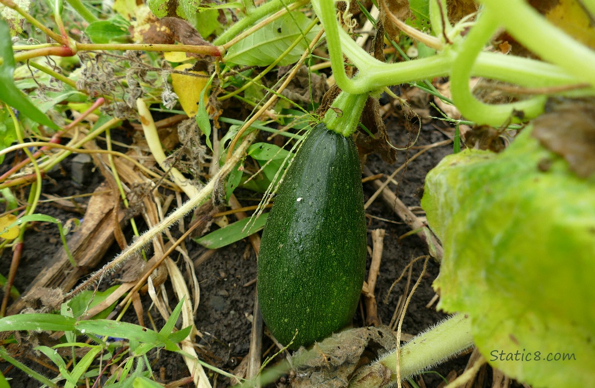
What's the span of the broad green leaf near 119,330 along its longest direction?
Answer:
6.5 cm
Tell me if the dark green squash near 314,242 would slide into a 20 cm opening without touching the sides. (Y/N)
Answer:
Y
Estimate the distance from the camera to the dark green squash near 314,242.
Answer:
35.6 cm
For a 2.3 cm opening, is the broad green leaf near 119,330 narrow enough? (Y/N)
Answer:
Y
Would you mind estimating how wide the hairy stem near 169,218 is?
Answer:
0.8 cm
So how long's the dark green squash near 314,242?
Answer:
15.9 cm
Distance of the broad green leaf near 119,330 relative to the hairy stem near 169,218?
Answer:
10.9 cm
